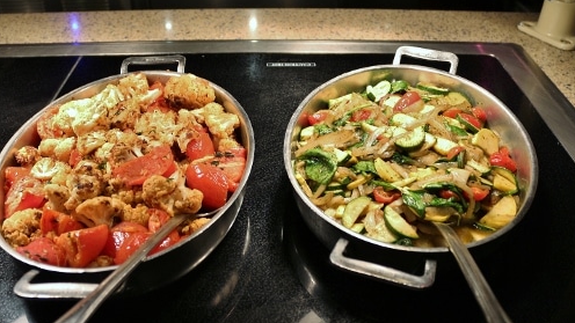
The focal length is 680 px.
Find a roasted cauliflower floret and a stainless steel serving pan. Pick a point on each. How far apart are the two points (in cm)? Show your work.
Roasted cauliflower floret: pixel (170, 195), depth ≈ 81.1 cm
Stainless steel serving pan: pixel (148, 269), depth ≈ 74.9 cm
Offset in the image plane ≈ 8.1 cm
Depth offset = 81.1 − 74.9 = 6.2 cm
Total distance = √(offset in the image plane² + depth offset²) = √(8.1² + 6.2²) = 10.2 cm
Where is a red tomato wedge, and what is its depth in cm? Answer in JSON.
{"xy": [133, 241], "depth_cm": 77.6}
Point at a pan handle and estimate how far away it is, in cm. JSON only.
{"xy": [383, 270], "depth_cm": 71.1}
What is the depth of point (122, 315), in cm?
78.3
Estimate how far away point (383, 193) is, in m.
0.844
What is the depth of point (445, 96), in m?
1.001
